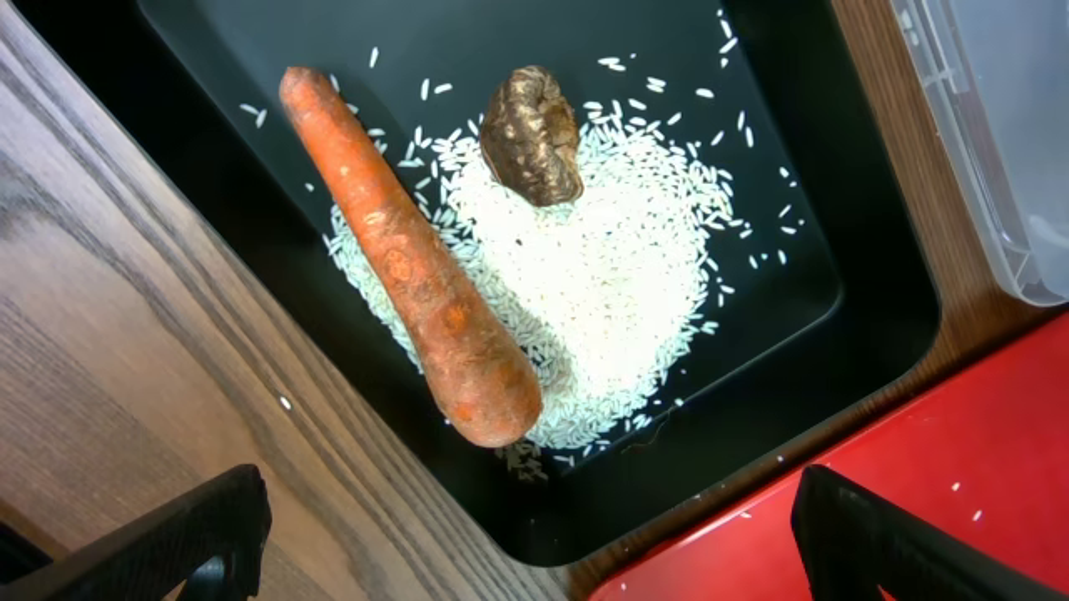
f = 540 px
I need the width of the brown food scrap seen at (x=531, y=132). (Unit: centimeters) 3.2
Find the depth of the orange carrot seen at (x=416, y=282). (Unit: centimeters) 17.8
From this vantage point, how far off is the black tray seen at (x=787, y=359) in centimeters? 22.8
